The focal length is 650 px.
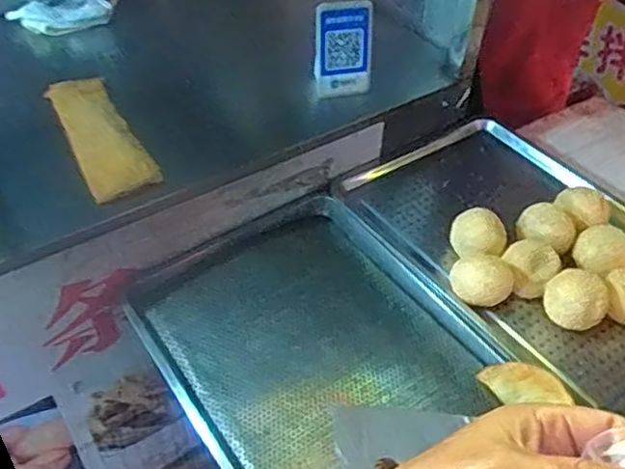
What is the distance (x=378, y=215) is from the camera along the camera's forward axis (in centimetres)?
113.4

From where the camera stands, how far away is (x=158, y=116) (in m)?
1.323

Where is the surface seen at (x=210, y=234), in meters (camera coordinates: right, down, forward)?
(-0.166, 0.001, 1.070)

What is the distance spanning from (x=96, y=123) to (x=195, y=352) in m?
0.386

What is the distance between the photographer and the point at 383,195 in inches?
46.50

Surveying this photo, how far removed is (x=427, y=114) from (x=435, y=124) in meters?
0.033

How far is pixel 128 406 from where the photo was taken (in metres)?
1.213

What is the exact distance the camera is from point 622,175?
1.341 metres

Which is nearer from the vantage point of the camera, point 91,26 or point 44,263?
point 44,263

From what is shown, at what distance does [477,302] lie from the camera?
96.7 centimetres

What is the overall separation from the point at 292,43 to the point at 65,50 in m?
0.457

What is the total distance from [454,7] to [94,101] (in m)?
0.702

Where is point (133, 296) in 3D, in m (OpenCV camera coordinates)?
(-0.275, 0.096, 1.008)

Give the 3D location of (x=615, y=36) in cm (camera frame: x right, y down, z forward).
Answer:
(111.4, -72.8, 240.3)

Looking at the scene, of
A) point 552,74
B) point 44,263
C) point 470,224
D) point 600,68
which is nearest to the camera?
point 44,263

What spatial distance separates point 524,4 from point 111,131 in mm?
934

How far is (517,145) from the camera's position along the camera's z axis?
1.281 m

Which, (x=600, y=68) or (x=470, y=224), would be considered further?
(x=600, y=68)

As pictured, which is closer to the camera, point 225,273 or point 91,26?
point 225,273

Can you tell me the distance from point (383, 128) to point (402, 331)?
1.340ft

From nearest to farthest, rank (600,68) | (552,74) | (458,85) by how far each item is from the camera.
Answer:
(458,85), (552,74), (600,68)

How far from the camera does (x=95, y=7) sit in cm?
127.5

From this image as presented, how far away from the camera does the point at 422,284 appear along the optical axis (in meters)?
1.002
